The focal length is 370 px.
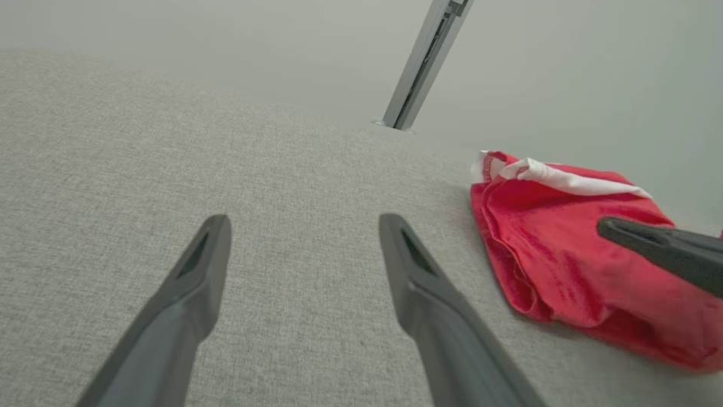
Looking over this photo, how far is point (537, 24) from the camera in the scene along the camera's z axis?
2.393 ft

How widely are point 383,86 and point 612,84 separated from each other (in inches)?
18.59

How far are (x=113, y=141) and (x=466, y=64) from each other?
2.233ft

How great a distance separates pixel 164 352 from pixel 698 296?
0.30 m

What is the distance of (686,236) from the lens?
0.22 m

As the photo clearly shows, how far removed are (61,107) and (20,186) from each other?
107 millimetres

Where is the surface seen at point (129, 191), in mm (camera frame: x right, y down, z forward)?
(-143, -7, 214)

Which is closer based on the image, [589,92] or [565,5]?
[565,5]

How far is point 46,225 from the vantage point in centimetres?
17.5

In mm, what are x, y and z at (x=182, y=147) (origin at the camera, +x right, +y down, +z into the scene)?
(-136, -43, 269)

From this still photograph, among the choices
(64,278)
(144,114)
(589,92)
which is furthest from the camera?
(589,92)

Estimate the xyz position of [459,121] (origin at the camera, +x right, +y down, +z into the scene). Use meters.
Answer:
(0.209, -0.177, 0.834)

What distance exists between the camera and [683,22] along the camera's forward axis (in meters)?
0.76

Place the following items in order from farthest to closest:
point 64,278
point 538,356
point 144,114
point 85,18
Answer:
point 85,18 → point 144,114 → point 538,356 → point 64,278

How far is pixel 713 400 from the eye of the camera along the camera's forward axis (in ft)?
0.83

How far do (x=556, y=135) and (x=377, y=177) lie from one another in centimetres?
70.5

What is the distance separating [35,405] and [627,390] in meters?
0.30

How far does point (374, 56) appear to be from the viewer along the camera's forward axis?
0.73 metres

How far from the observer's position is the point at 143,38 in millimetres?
657

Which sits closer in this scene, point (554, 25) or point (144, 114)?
point (144, 114)

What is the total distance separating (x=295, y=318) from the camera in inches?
7.41

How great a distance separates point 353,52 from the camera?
72.1cm

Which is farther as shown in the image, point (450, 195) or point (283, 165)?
point (450, 195)
